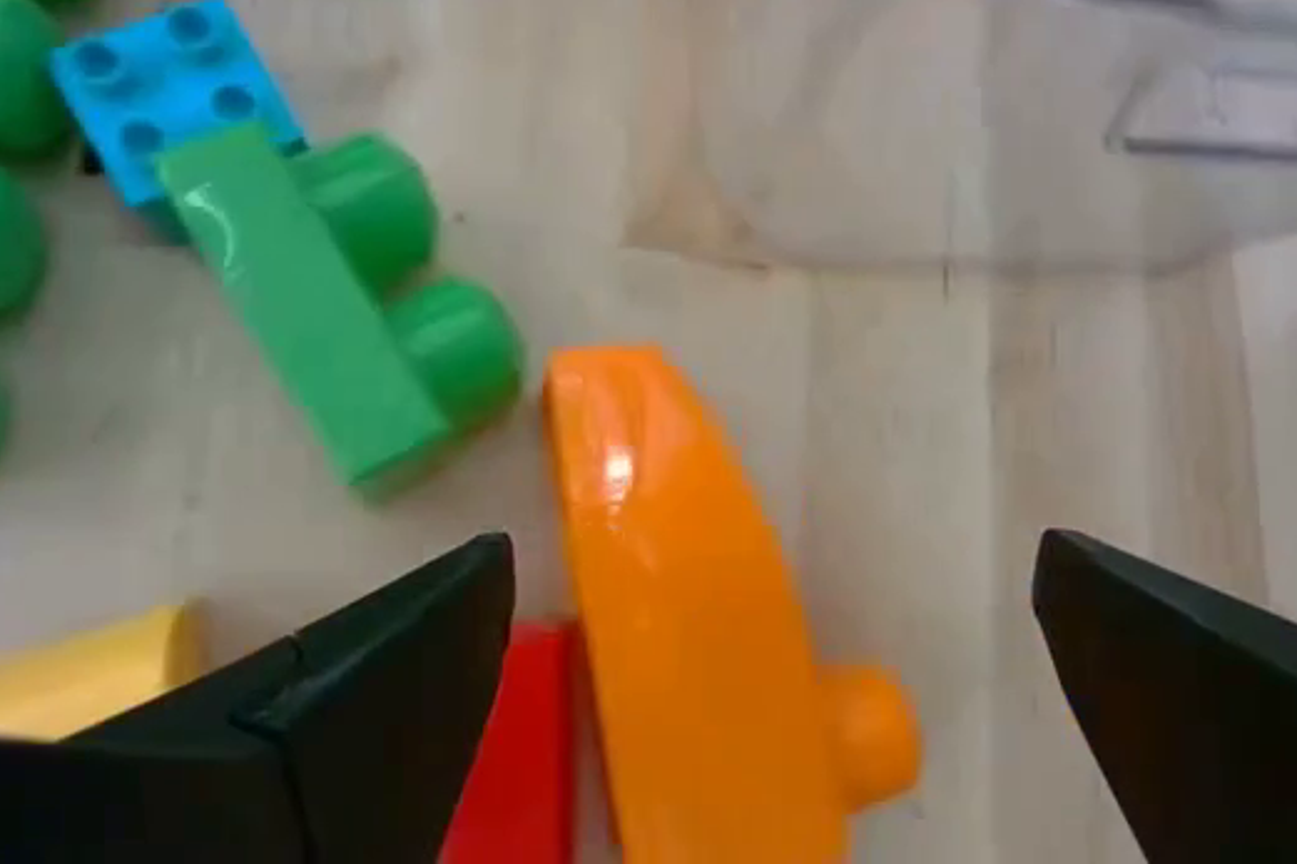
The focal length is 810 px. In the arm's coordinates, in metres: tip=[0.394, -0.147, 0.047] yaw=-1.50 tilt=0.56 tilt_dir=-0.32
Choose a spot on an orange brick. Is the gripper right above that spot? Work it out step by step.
Orange brick: at (690, 621)
Going straight down, the gripper lands at: (732, 563)
Offset right in the image ~ -0.008 m
Offset up in the image ~ -0.009 m
Image right, in the arm's axes = (cos(yaw), sin(yaw)) = (cos(-1.50), sin(-1.50)) = (0.071, -0.997)
Image up, in the arm's axes = (-sin(yaw), cos(yaw)) = (0.997, 0.071)
Move = offset right * image right + offset up * image up = -0.008 * (0.071, -0.997) + (-0.009) * (0.997, 0.071) = (-0.010, 0.007) m
New position = tip + move = (0.394, -0.147) + (-0.010, 0.007) = (0.384, -0.140) m
Distance to move = sqrt((-0.010)**2 + 0.007**2) = 0.012 m
Lined up (within 0.02 m)? 0.012 < 0.02, so yes
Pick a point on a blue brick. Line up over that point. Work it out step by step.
Blue brick: at (163, 80)
Going straight down, the gripper lands at: (732, 563)
Offset right in the image ~ -0.098 m
Offset up in the image ~ 0.083 m
Image right, in the arm's axes = (cos(yaw), sin(yaw)) = (cos(-1.50), sin(-1.50)) = (0.071, -0.997)
Image up, in the arm's axes = (-sin(yaw), cos(yaw)) = (0.997, 0.071)
Move = offset right * image right + offset up * image up = -0.098 * (0.071, -0.997) + 0.083 * (0.997, 0.071) = (0.076, 0.104) m
New position = tip + move = (0.394, -0.147) + (0.076, 0.104) = (0.470, -0.043) m
Distance to move = sqrt(0.076**2 + 0.104**2) = 0.129 m
Lined up to begin with (within 0.02 m)? 0.129 >= 0.02, so no
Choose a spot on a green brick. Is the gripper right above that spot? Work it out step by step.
Green brick: at (354, 305)
Going straight down, the gripper lands at: (732, 563)
Offset right in the image ~ -0.062 m
Offset up in the image ~ 0.042 m
Image right, in the arm's axes = (cos(yaw), sin(yaw)) = (cos(-1.50), sin(-1.50)) = (0.071, -0.997)
Image up, in the arm's axes = (-sin(yaw), cos(yaw)) = (0.997, 0.071)
Move = offset right * image right + offset up * image up = -0.062 * (0.071, -0.997) + 0.042 * (0.997, 0.071) = (0.037, 0.065) m
New position = tip + move = (0.394, -0.147) + (0.037, 0.065) = (0.431, -0.082) m
Distance to move = sqrt(0.037**2 + 0.065**2) = 0.075 m
Lined up (within 0.02 m)? 0.075 >= 0.02, so no
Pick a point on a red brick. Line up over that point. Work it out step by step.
Red brick: at (511, 745)
Going straight down, the gripper lands at: (732, 563)
Offset right in the image ~ -0.035 m
Offset up in the image ~ -0.029 m
Image right, in the arm's axes = (cos(yaw), sin(yaw)) = (cos(-1.50), sin(-1.50)) = (0.071, -0.997)
Image up, in the arm's axes = (-sin(yaw), cos(yaw)) = (0.997, 0.071)
Move = offset right * image right + offset up * image up = -0.035 * (0.071, -0.997) + (-0.029) * (0.997, 0.071) = (-0.031, 0.033) m
New position = tip + move = (0.394, -0.147) + (-0.031, 0.033) = (0.363, -0.114) m
Distance to move = sqrt((-0.031)**2 + 0.033**2) = 0.045 m
Lined up to begin with (within 0.02 m)? 0.045 >= 0.02, so no
